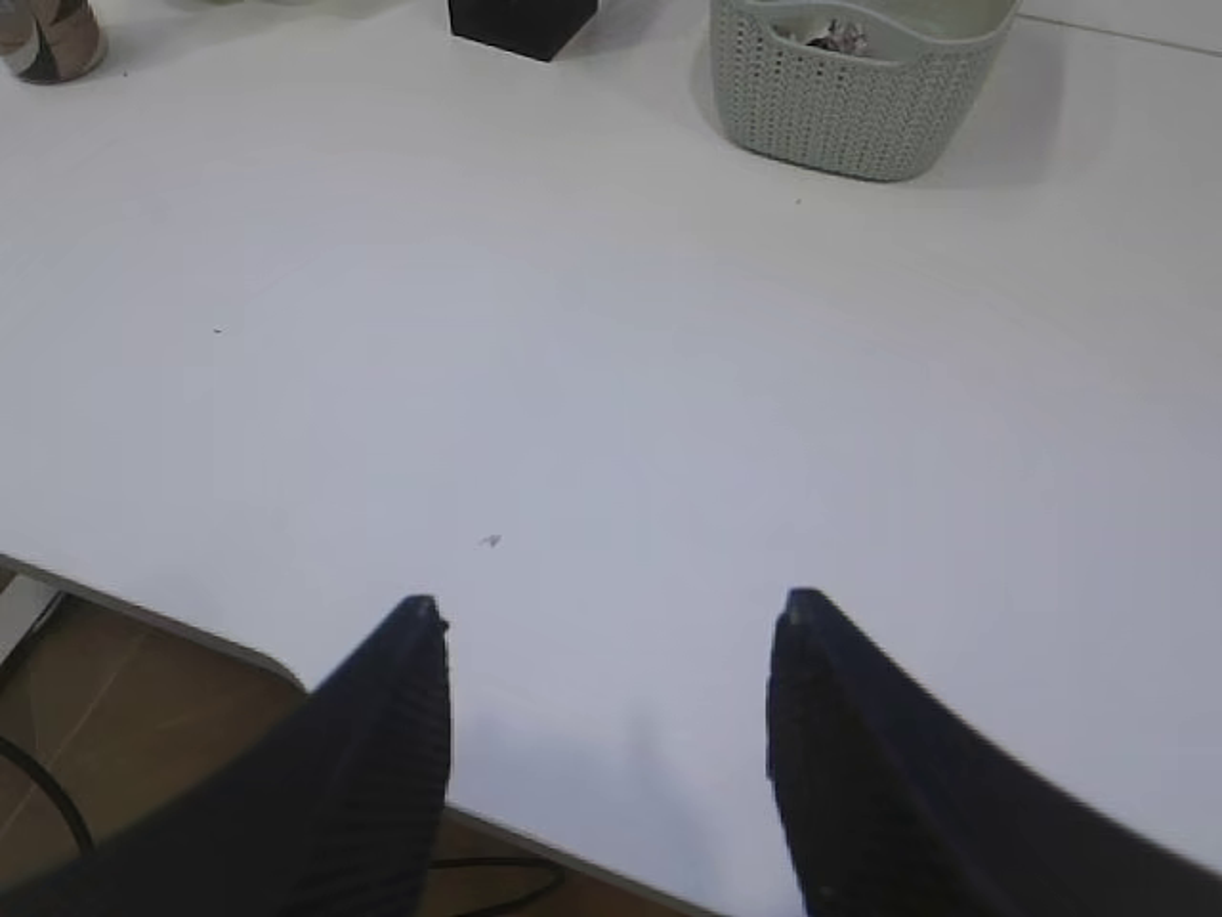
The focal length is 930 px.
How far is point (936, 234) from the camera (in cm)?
49.2
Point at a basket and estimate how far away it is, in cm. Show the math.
Position in the image: (875, 115)
Opposite edges: (715, 90), (978, 90)
Size in the image = 978 - 715 = 263 px
Actual size ≈ 13.5 cm
Distance from the camera = focal length × actual size / size in the image = 930 × 13.5 / 263 = 47.7 cm
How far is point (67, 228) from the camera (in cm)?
48.3
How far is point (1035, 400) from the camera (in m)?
0.423
